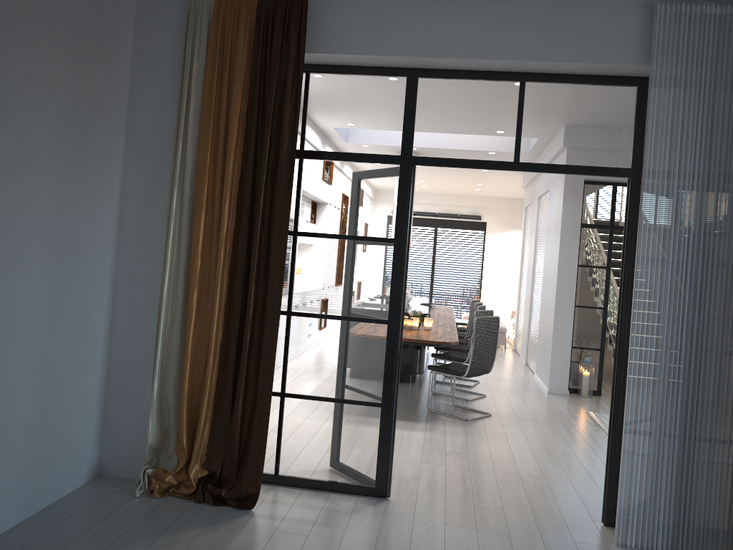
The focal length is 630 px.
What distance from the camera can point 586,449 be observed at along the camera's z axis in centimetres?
547

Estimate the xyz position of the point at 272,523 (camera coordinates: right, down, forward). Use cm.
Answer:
(-52, 145, 348)

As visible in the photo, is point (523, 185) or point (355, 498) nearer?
point (355, 498)

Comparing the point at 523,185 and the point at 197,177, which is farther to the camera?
the point at 523,185

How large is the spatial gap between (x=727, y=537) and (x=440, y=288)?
518 inches

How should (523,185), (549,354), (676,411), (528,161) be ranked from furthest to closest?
(523,185) > (549,354) > (528,161) > (676,411)

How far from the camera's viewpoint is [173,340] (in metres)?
3.85

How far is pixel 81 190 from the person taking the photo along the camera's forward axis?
3573 millimetres

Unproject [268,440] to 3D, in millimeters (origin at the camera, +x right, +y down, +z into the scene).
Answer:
(-628, 1172, 4078)

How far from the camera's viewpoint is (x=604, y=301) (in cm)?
802

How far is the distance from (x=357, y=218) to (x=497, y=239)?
41.6ft

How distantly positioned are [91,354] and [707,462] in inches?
141

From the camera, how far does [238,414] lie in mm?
3697

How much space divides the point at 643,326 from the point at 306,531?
2169mm

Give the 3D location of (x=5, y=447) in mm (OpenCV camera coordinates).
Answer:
(-1764, 925, 3099)

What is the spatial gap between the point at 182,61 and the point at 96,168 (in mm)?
846

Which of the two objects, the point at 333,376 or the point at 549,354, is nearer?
the point at 333,376

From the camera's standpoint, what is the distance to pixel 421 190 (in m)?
16.1

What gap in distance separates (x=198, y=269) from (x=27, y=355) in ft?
3.34

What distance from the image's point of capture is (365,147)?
4025mm

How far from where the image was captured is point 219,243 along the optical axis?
12.4ft

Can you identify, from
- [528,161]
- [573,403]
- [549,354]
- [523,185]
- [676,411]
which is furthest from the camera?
[523,185]

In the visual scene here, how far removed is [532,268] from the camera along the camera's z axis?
1029 cm
